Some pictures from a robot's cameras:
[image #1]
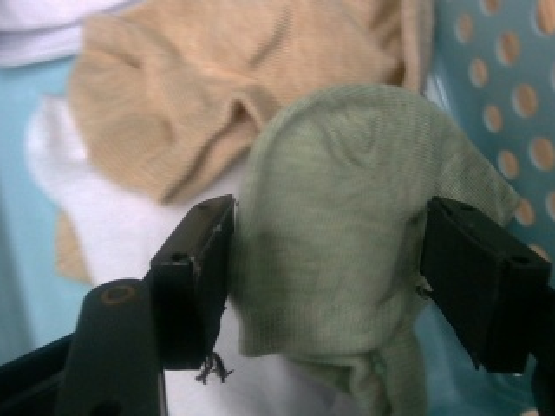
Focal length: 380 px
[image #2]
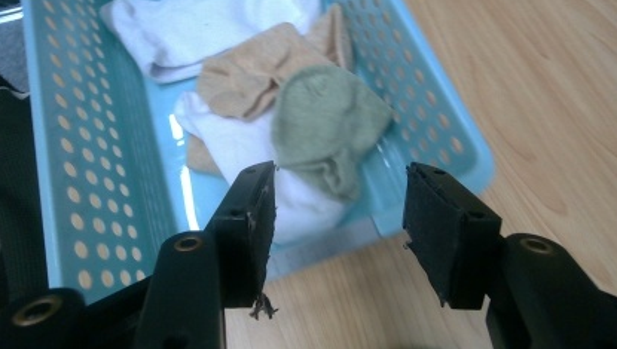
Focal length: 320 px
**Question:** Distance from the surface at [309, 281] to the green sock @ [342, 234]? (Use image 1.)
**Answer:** 15mm

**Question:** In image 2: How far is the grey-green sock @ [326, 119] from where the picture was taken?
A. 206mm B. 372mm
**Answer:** A. 206mm

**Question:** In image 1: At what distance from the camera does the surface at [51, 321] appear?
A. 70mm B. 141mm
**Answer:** B. 141mm

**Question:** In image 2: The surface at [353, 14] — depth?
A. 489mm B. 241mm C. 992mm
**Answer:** B. 241mm

